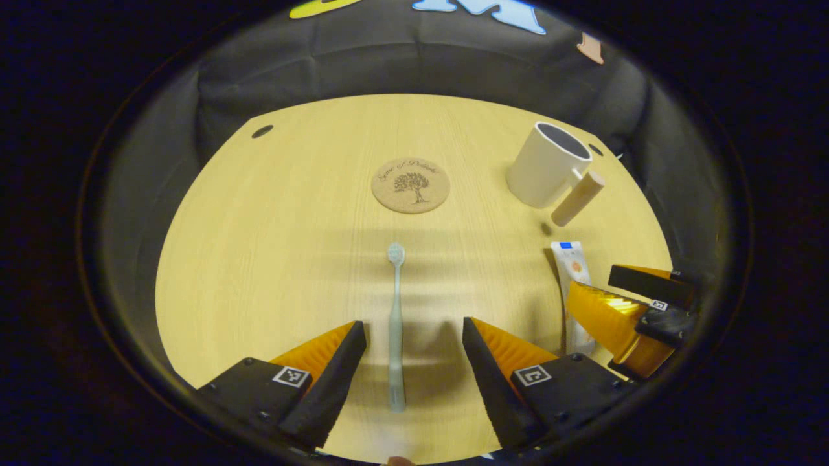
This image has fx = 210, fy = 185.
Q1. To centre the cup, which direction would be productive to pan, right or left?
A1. right

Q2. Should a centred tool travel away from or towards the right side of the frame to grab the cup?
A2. towards

